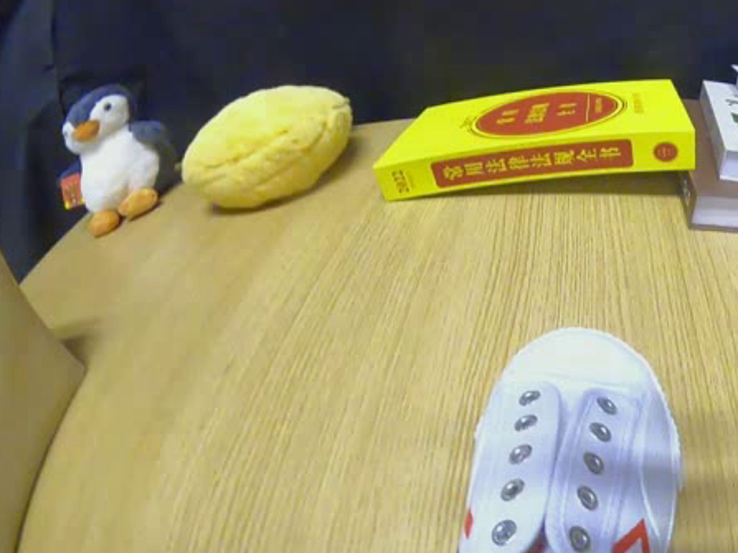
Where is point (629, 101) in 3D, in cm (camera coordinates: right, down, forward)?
(21.1, -19.6, 43.6)

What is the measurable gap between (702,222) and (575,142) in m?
0.119

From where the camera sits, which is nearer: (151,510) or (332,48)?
(151,510)

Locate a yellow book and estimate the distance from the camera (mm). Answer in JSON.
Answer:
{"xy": [537, 139], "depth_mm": 402}

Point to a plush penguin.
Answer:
(108,155)

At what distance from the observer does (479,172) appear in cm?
43.1

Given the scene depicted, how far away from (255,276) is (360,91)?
0.440 m

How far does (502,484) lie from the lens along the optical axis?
0.530 ft

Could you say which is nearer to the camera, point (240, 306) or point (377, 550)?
point (377, 550)

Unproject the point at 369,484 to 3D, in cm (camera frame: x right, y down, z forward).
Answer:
(-0.5, 11.4, 25.2)

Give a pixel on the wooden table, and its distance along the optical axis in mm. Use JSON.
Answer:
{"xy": [269, 461], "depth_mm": 285}

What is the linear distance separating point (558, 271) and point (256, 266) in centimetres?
24.9

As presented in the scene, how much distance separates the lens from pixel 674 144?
13.96 inches

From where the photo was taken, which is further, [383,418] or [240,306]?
[240,306]

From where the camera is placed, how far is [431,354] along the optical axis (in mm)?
313

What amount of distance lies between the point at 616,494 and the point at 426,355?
0.558 ft

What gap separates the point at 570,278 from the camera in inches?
13.05

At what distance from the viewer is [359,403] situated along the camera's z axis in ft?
0.980

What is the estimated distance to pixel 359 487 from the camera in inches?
9.92

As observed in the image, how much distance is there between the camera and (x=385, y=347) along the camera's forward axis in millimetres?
330

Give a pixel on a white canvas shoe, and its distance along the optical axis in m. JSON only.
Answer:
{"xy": [570, 494], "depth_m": 0.148}
